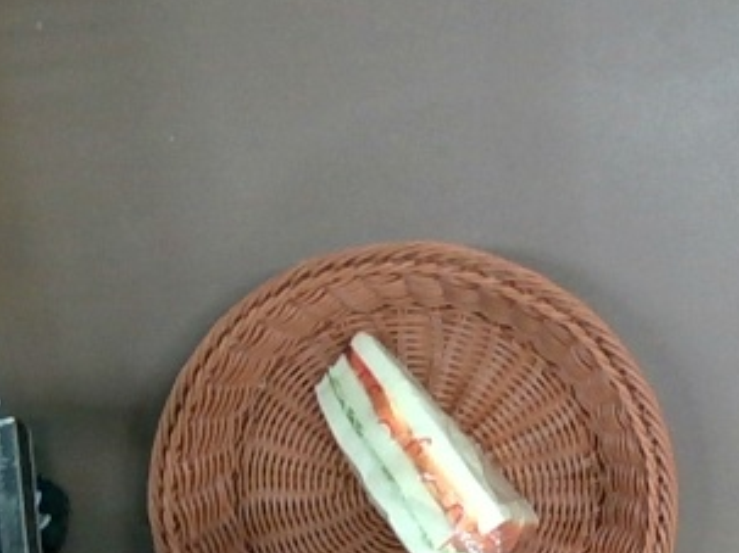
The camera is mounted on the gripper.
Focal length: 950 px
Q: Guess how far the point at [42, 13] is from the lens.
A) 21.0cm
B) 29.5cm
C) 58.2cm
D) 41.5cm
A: C)
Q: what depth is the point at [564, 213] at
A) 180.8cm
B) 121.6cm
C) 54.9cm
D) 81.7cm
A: C)
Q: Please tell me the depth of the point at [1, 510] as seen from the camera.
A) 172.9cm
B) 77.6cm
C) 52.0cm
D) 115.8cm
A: C)
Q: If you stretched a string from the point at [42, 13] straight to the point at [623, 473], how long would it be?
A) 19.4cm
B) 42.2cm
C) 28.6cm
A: B)
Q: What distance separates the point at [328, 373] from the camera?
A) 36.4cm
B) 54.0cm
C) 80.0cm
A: B)
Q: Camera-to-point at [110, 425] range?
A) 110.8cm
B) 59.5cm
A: B)
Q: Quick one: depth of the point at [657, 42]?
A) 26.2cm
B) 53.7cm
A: B)
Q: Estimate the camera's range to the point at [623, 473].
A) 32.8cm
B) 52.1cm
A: B)
